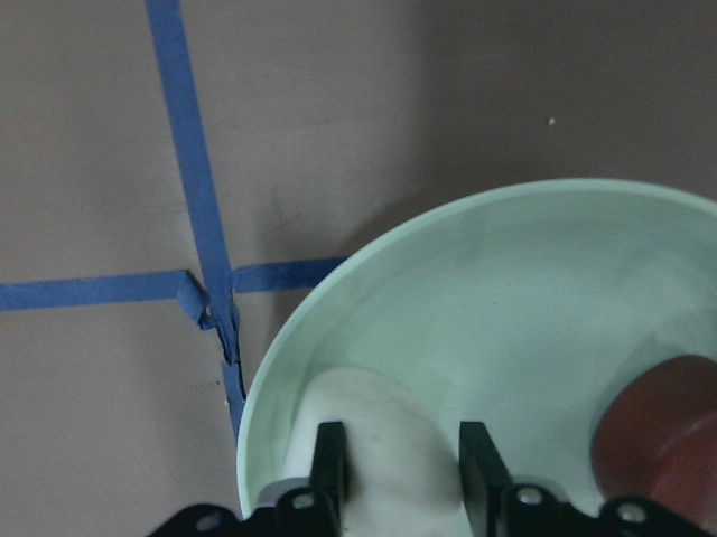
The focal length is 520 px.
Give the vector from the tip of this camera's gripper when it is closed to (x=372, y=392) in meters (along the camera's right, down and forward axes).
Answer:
(-0.009, -0.019, 0.003)

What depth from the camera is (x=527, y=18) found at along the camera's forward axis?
0.15 meters

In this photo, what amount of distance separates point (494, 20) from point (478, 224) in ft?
0.20

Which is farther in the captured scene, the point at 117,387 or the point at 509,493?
the point at 117,387

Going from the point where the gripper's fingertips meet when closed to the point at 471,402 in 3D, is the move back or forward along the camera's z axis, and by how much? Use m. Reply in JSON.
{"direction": "forward", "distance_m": 0.021}

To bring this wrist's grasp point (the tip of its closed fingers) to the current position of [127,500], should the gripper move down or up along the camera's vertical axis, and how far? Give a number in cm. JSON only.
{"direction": "down", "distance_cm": 3.4}

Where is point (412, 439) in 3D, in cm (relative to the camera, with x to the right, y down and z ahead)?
(1.5, 4.8, 14.8)

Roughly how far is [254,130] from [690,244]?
136mm

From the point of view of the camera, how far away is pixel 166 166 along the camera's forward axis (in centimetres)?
16.6

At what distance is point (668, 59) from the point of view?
0.15 m

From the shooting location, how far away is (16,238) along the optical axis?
17.4cm

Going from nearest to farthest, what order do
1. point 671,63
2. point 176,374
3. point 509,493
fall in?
point 509,493 < point 671,63 < point 176,374

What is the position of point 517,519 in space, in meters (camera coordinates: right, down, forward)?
(0.031, 0.051, 0.105)

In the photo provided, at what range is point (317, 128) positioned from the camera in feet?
0.53

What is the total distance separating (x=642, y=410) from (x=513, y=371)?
40 mm

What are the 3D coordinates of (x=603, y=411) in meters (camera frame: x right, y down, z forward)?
(0.084, 0.049, 0.181)

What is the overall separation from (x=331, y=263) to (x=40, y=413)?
0.12 metres

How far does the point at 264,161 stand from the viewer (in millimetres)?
164

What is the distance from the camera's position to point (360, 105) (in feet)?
0.52

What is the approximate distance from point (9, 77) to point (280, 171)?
87 millimetres

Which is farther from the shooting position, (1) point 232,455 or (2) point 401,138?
(1) point 232,455

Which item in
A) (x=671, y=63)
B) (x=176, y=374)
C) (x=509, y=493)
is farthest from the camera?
(x=176, y=374)

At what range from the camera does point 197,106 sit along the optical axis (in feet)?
0.53

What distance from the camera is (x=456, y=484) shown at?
0.14 meters

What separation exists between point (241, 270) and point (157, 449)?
81 mm

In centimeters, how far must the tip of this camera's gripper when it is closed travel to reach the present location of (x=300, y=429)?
3.3

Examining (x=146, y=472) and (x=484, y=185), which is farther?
(x=146, y=472)
